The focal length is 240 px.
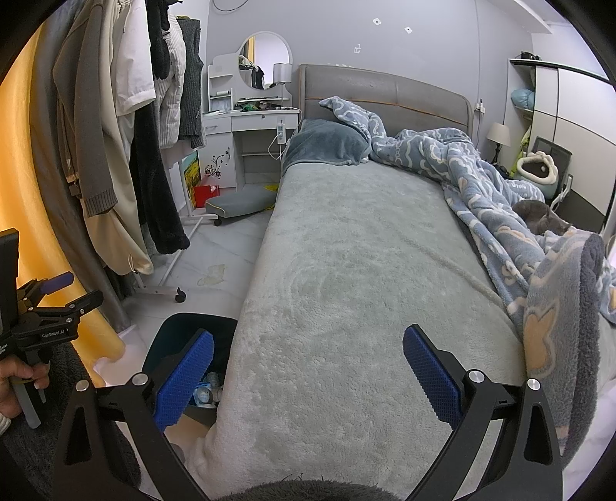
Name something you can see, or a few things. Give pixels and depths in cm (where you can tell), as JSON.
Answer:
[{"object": "grey cushion", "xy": [241, 200], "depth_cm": 147.3}, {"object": "grey cat", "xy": [539, 220]}, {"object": "blue duvet", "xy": [481, 185], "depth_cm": 58.1}, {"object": "clothes rack", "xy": [169, 289], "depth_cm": 86.9}, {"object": "white dresser", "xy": [250, 127], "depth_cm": 146.3}, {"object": "tissue", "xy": [211, 274], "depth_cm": 104.7}]

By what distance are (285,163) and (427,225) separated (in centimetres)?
78.3

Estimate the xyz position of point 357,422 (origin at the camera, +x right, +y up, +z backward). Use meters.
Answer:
(0.050, -0.165, -0.195)

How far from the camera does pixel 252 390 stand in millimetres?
232

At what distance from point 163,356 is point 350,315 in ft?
1.475

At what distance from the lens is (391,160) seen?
3.369ft

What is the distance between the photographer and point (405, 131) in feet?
4.808

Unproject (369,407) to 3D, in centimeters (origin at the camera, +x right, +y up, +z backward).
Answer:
(6.5, -15.6, -20.9)

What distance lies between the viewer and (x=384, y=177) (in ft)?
2.869

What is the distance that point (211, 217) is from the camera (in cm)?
140.2

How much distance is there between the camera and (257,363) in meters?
0.263

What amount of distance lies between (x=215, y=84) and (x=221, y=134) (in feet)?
1.722

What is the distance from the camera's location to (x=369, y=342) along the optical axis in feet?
0.928

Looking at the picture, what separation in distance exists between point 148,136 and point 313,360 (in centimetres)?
70.2

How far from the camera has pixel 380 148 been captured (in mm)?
1064

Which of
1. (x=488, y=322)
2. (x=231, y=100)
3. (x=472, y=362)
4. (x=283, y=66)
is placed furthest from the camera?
(x=231, y=100)

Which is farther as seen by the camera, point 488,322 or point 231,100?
point 231,100

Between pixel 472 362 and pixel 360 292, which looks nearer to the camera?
pixel 472 362
